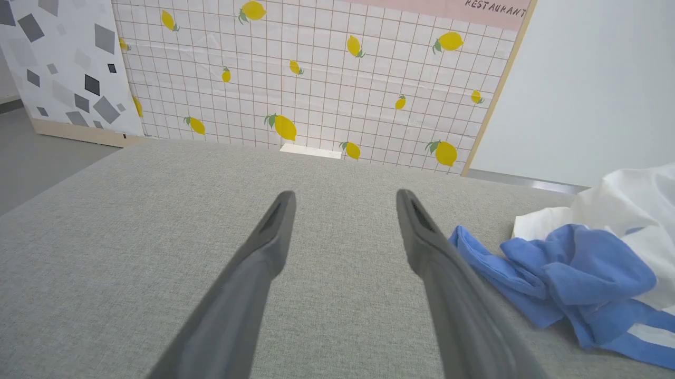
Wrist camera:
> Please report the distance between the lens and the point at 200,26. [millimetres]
779
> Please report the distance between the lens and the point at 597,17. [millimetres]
796
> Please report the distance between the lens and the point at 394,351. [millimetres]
181
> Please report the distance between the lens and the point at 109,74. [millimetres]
875
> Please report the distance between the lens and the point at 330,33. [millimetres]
760
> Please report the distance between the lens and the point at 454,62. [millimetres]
765
